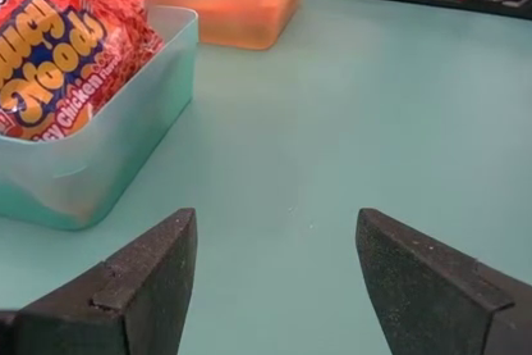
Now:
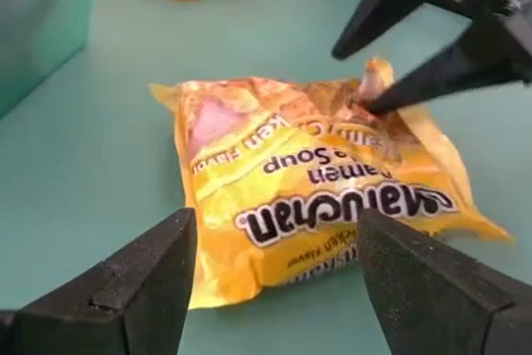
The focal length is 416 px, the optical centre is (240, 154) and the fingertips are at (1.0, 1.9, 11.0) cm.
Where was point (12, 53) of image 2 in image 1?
[149, 114]
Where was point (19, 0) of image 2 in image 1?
[154, 73]
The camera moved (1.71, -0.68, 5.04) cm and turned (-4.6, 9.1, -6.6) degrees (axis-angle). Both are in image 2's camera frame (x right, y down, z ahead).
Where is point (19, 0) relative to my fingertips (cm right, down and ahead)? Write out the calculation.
Match in image 1: (154, 73)
Lens distortion: small
Without the rotation = (154, 73) rotated by (4.6, -9.1, 6.6) degrees = (92, 19)
Disparity in x = 92 − 19 = 73 px
Pixels from centre = 92 − 240 = -148 px
Depth = (focal length × move right − pixels from centre × move ahead) ÷ disparity = (416 × 1.71 − (-148) × 5.04) ÷ 73 = (711.36 − (-745.92)) ÷ 73 = 1457.28 ÷ 73 = 20.0 cm
Right of the camera = (x − centre x) × depth ÷ focal length = (19 − 240) × 20.0 ÷ 416 = -10.6 cm
Down from the camera = (y − centre y) × depth ÷ focal length = (0 − 154) × 20.0 ÷ 416 = -7.4 cm
From the fingertips = (right, down, depth) − fingertips = (-10.6, -7.4, 20.0) − (1.0, 1.9, 11.0) = (-11.6, -9.3, 9.0) cm
Between the fingers? no
